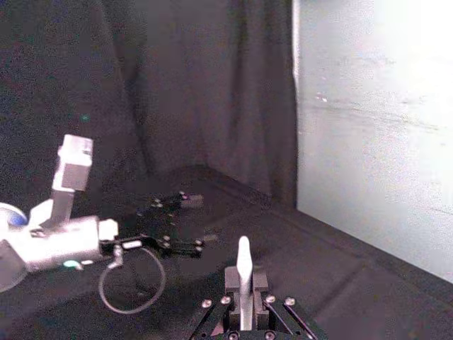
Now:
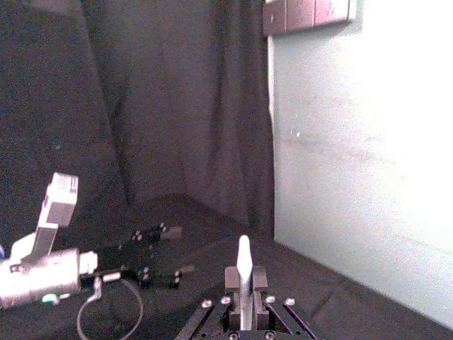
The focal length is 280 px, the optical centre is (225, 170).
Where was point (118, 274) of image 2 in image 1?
[139, 242]
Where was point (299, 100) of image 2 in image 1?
[327, 61]
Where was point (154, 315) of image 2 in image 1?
[176, 284]
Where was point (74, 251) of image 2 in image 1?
[93, 217]
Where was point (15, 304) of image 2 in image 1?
[40, 269]
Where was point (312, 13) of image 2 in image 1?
out of view
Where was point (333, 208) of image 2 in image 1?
[360, 178]
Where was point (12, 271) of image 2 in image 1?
[32, 236]
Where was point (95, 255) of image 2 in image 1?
[115, 222]
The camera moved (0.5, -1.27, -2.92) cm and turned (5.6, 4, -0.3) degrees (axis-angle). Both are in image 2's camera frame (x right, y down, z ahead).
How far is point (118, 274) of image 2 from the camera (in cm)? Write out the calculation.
Match in image 1: (139, 242)
Lens distortion: small
Corrected for the turn = (139, 242) rotated by (-5.6, -4, 0.3) degrees = (114, 274)
Parallax in x = 114 - 118 = -4 px, too small to triangulate
Depth by eye ≈ 38.8 cm
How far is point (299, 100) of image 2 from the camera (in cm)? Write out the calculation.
Match in image 1: (327, 61)
Lens distortion: small
Corrected for the turn = (327, 61) rotated by (-5.6, -4, 0.3) degrees = (303, 94)
Parallax in y = 94 - 100 = -6 px, too small to triangulate
Depth by eye ≈ 85.5 cm
